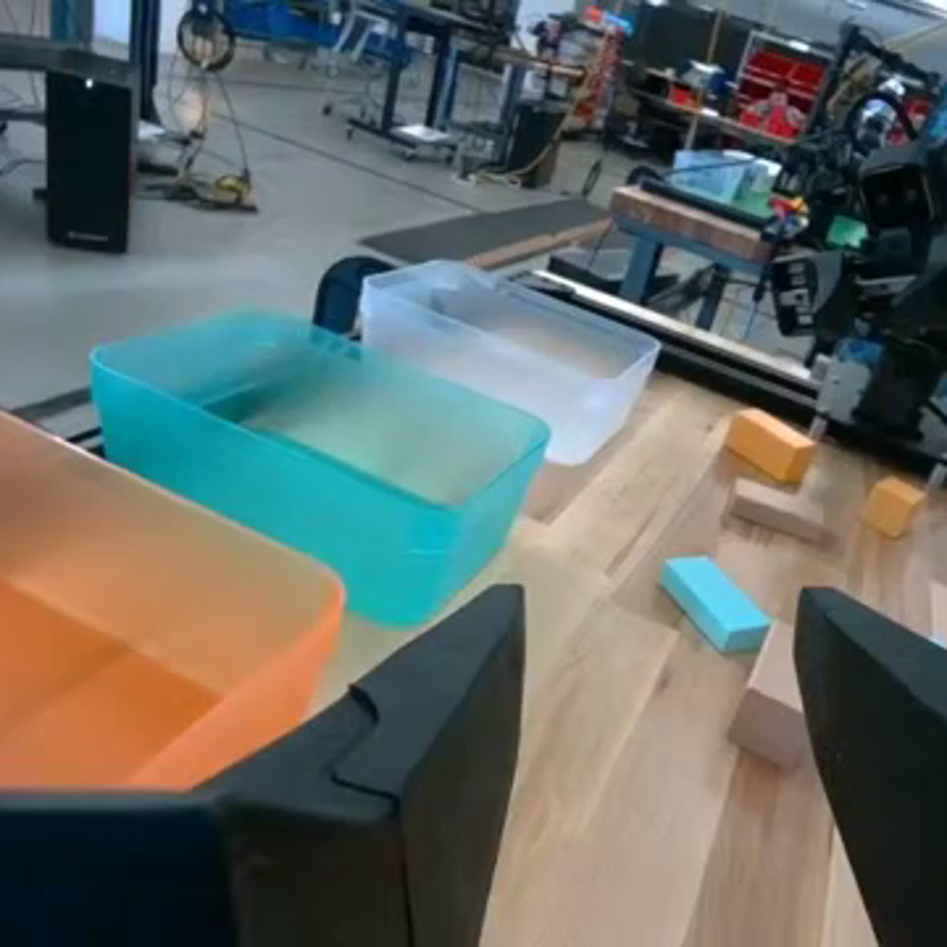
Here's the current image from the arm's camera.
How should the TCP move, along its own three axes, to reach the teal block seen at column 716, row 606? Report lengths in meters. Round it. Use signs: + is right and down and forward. (0.05, 0.15, 0.28)
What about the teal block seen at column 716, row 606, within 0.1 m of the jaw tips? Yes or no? no
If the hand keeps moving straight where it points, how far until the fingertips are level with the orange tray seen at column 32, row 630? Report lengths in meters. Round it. 0.17
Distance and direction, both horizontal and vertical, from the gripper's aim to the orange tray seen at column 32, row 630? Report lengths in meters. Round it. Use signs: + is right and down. (-0.22, 0.10)
